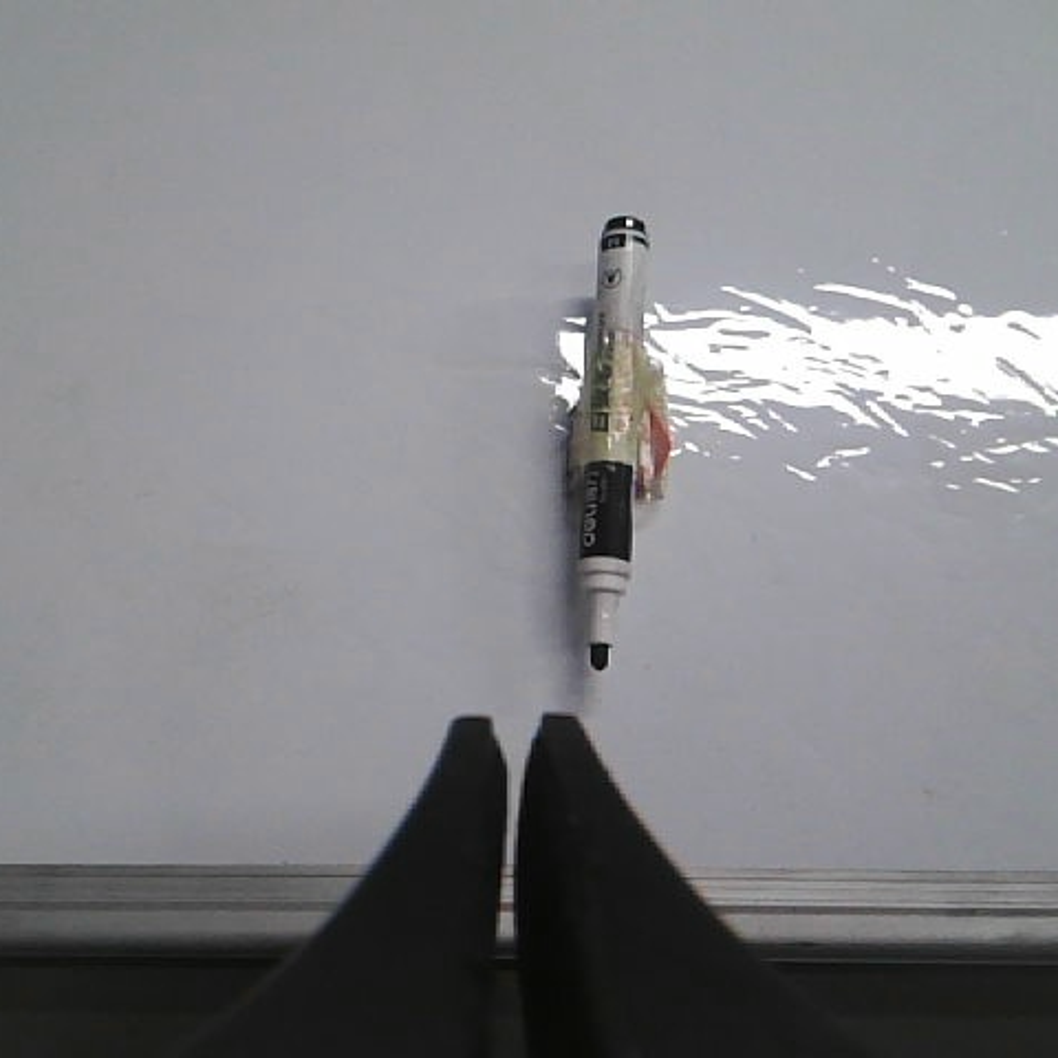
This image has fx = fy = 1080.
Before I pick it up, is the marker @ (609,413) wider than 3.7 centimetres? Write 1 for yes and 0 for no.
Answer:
0
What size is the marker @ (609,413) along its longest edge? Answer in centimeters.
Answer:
13
